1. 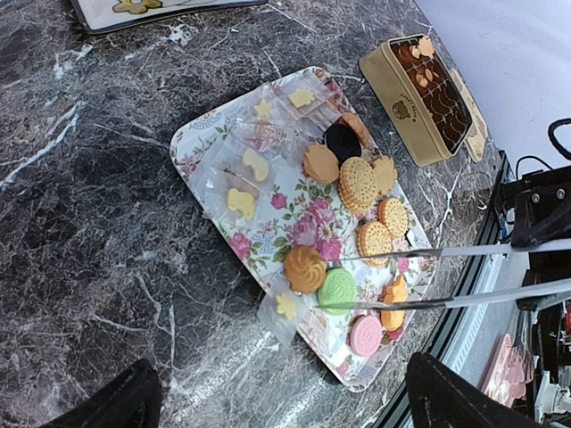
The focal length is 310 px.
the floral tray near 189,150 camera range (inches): 8.8
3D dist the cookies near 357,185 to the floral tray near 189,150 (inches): 6.3
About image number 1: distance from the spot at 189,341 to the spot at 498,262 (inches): 24.7
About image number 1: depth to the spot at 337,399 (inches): 10.5
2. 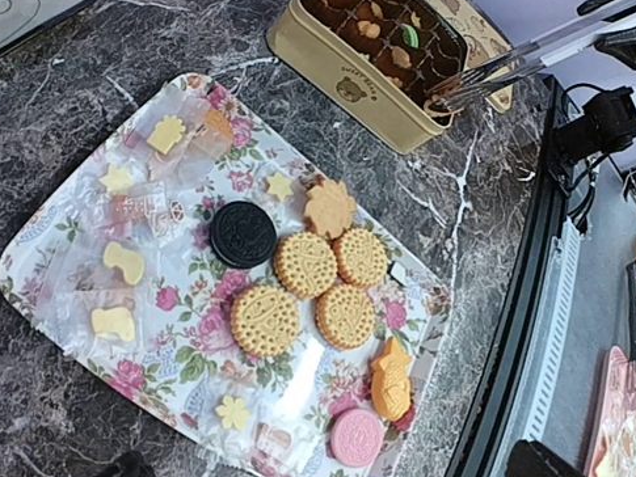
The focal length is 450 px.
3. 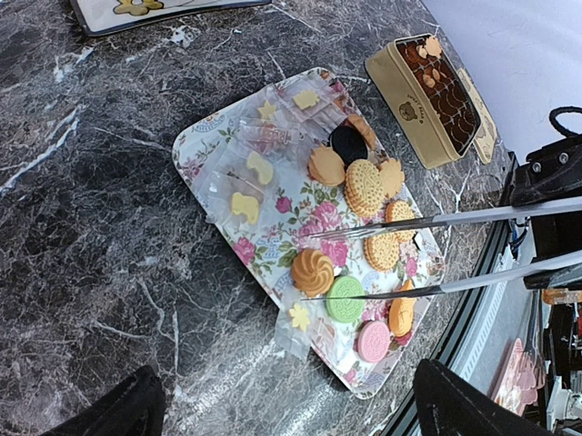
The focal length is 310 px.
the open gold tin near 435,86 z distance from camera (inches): 15.2
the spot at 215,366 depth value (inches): 8.4
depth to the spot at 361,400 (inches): 10.9
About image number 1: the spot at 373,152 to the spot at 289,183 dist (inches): 4.8
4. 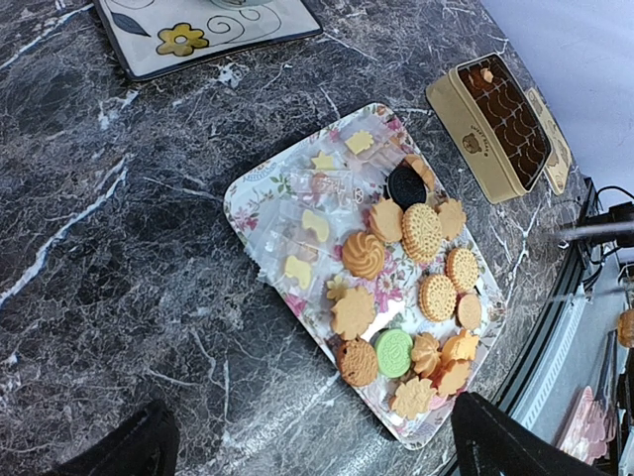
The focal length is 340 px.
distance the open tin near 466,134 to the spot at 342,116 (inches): 6.5
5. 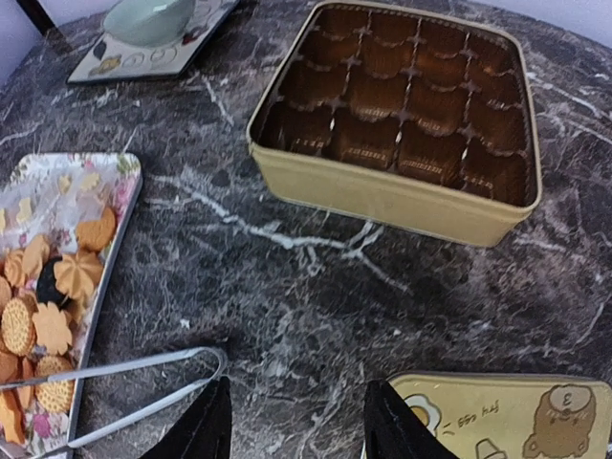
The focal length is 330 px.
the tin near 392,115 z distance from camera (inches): 7.3
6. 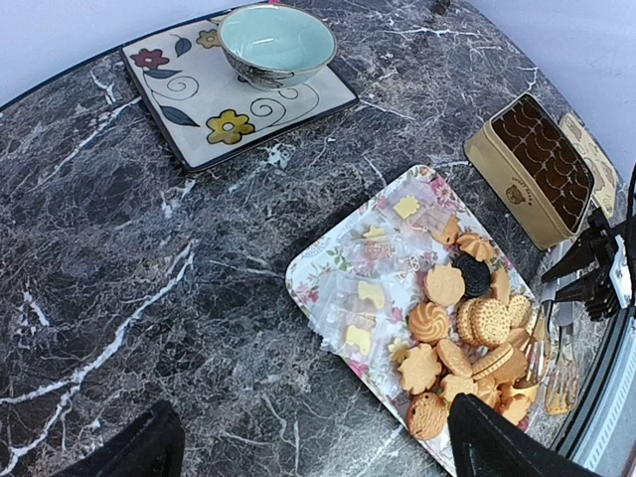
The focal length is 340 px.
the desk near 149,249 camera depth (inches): 10.5
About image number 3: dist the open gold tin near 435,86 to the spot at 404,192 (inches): 7.2
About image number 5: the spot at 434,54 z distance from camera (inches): 8.4
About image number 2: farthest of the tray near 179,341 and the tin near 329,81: tin
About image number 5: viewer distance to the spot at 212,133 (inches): 10.6
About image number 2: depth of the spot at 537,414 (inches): 16.9
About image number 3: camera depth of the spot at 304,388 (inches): 9.7
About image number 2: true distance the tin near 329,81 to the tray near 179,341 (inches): 10.0
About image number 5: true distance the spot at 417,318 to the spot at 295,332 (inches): 3.0
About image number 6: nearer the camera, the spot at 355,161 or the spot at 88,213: spot at 88,213
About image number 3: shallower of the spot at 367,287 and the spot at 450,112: spot at 367,287
